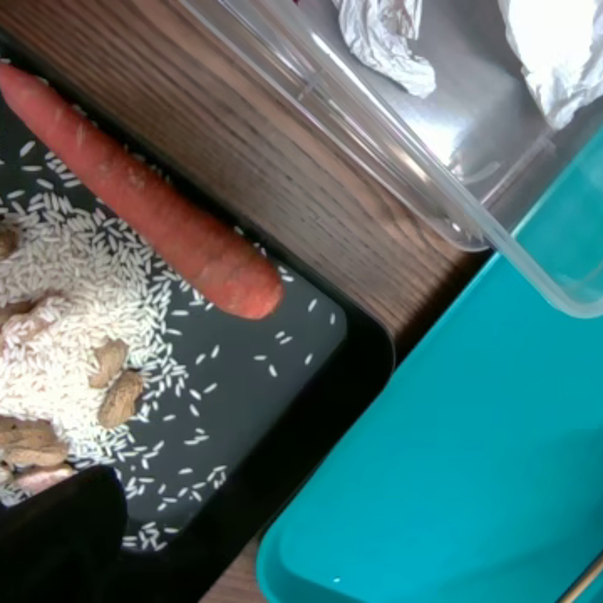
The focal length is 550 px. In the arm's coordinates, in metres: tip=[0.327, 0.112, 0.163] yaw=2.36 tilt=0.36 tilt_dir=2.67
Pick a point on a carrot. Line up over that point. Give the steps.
Carrot: at (195, 242)
Spot straight below the gripper: (264, 271)
Gap right in the picture ≈ -0.025 m
Gap up in the picture ≈ 0.013 m
Picture right, in the arm's axes = (cos(yaw), sin(yaw)) = (cos(2.36), sin(2.36)) = (-0.710, 0.704)
Picture up, in the arm's axes = (-sin(yaw), cos(yaw)) = (-0.704, -0.710)
Move = gap right · picture right + gap up · picture up = -0.025 · (-0.710, 0.704) + 0.013 · (-0.704, -0.710) = (0.009, -0.027) m
Goal = tip + move = (0.327, 0.112) + (0.009, -0.027) = (0.336, 0.085) m
Distance to move = √(0.009² + (-0.027)²) = 0.028 m
Already lined up (within 0.02 m)? 0.028 ≥ 0.02, so no
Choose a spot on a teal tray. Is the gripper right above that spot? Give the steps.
Teal tray: at (541, 409)
Spot straight below the gripper: (264, 271)
Gap right in the picture ≈ 0.165 m
Gap up in the picture ≈ -0.111 m
Picture right, in the arm's axes = (cos(yaw), sin(yaw)) = (cos(2.36), sin(2.36)) = (-0.710, 0.704)
Picture up, in the arm's axes = (-sin(yaw), cos(yaw)) = (-0.704, -0.710)
Move = gap right · picture right + gap up · picture up = 0.165 · (-0.710, 0.704) + (-0.111) · (-0.704, -0.710) = (-0.039, 0.195) m
Goal = tip + move = (0.327, 0.112) + (-0.039, 0.195) = (0.288, 0.307) m
Distance to move = √((-0.039)² + 0.195²) = 0.199 m
Lined up (within 0.02 m)? 0.199 ≥ 0.02, so no
